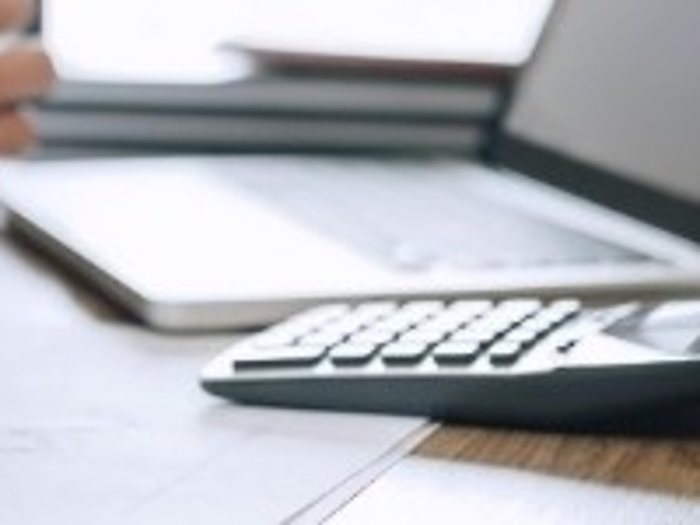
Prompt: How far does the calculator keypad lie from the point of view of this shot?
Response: 1.13 m

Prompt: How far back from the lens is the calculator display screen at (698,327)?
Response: 1.11 m

